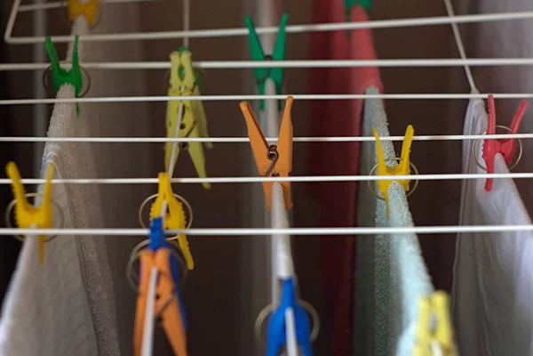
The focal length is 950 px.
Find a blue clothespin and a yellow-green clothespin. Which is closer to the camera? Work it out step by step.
Blue clothespin: at (174, 264), depth ≈ 46.0 cm
Yellow-green clothespin: at (189, 113), depth ≈ 57.6 cm
Compare the depths: 46.0 < 57.6
Closer to the camera: blue clothespin
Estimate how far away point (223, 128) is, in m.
0.808
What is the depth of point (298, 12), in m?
0.797
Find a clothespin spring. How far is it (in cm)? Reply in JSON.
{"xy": [271, 310], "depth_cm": 47.0}
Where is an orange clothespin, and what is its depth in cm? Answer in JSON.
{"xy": [273, 152], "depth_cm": 51.2}
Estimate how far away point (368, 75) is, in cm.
59.2
